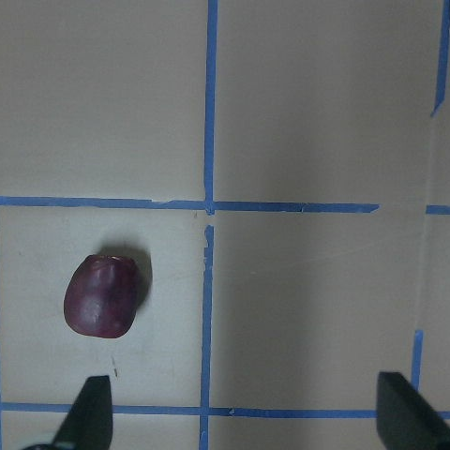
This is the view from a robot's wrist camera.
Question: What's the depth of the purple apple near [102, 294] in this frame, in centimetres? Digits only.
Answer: 42.6

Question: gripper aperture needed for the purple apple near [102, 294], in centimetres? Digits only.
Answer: 7.1

